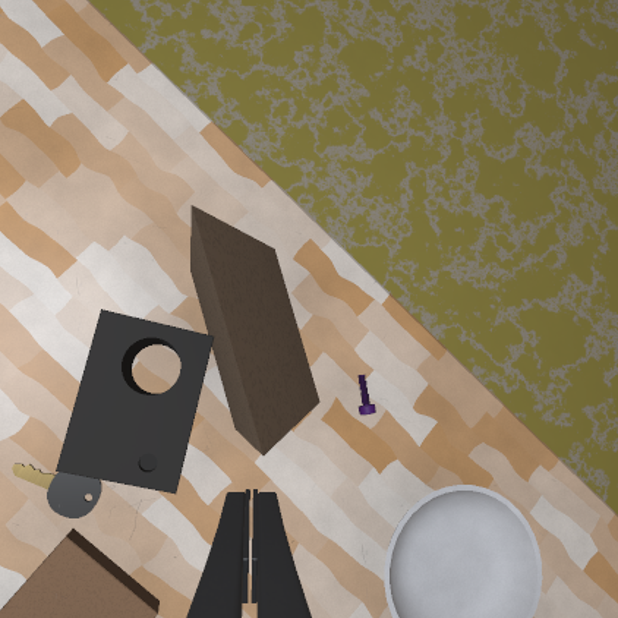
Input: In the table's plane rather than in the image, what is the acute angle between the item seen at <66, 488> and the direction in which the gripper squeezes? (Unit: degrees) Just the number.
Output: 24
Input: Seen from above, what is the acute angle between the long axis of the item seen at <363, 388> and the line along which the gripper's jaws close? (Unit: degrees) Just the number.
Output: 80
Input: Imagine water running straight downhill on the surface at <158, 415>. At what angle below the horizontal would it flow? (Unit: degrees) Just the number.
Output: 0
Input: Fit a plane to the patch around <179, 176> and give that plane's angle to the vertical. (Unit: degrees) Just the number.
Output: 90
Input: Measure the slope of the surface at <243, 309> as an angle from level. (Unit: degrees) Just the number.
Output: 64
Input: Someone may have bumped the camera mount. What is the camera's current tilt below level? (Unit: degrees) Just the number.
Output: 73
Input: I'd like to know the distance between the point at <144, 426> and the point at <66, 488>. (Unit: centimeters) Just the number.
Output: 7
